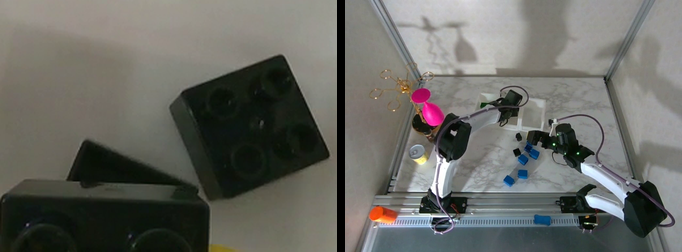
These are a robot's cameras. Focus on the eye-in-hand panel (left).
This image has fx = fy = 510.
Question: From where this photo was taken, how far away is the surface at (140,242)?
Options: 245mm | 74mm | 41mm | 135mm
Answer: 74mm

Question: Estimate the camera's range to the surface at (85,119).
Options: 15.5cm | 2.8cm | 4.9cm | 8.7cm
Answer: 15.5cm

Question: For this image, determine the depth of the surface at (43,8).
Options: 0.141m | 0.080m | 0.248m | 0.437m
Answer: 0.141m

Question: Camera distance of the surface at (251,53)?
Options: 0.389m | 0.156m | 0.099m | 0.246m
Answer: 0.156m

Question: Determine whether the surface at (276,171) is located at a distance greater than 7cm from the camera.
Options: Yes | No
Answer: Yes

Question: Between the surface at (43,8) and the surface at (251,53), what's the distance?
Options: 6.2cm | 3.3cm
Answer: 6.2cm

